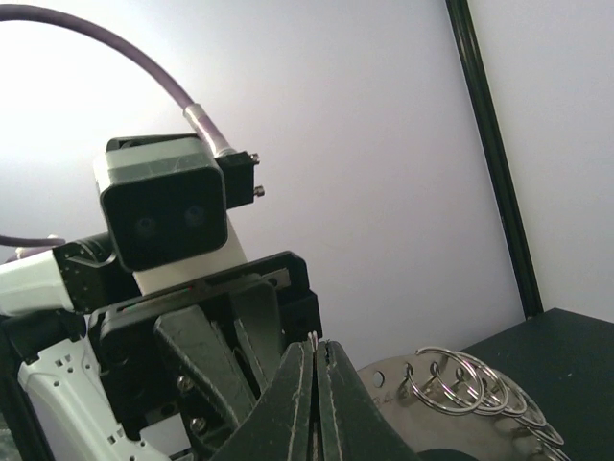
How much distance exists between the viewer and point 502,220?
2.746ft

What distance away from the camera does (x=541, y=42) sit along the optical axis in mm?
649

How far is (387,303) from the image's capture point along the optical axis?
2.579ft

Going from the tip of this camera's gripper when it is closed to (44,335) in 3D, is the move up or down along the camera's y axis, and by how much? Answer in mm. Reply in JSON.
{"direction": "down", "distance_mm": 85}

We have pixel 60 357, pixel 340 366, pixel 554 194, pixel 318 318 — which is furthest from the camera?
pixel 554 194

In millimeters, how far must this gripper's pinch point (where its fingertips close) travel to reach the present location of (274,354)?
42

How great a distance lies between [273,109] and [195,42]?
181mm

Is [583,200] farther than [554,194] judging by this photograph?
No

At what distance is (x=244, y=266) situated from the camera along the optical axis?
0.609 feet

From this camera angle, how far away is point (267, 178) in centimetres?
71.5

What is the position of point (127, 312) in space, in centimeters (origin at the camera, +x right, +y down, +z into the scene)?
(-7.2, 3.3, 15.4)

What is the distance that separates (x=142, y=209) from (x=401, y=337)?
75.3 cm

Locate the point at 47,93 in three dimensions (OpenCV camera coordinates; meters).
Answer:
(-0.430, -0.232, 0.624)

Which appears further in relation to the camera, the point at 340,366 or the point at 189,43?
the point at 189,43

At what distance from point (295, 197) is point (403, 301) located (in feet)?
1.042

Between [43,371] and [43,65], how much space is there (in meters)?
0.504

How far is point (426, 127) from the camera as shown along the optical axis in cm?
78.6

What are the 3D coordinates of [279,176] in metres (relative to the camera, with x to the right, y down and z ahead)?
(-0.045, -0.106, 0.720)

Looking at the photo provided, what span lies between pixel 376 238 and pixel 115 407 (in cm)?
66.0

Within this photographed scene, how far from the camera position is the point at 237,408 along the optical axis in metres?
0.118

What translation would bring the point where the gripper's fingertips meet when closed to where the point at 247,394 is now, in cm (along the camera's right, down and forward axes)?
(-2.1, 2.0, 2.6)

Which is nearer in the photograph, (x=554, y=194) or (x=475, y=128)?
(x=554, y=194)

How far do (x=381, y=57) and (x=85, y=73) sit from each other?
54.9 cm

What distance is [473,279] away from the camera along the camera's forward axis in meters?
0.832

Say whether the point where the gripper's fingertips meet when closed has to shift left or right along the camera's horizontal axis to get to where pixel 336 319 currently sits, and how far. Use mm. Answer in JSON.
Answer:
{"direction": "right", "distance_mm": 64}

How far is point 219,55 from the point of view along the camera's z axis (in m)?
0.681

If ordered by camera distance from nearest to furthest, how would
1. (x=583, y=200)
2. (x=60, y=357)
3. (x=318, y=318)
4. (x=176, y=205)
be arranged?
(x=176, y=205) → (x=318, y=318) → (x=60, y=357) → (x=583, y=200)
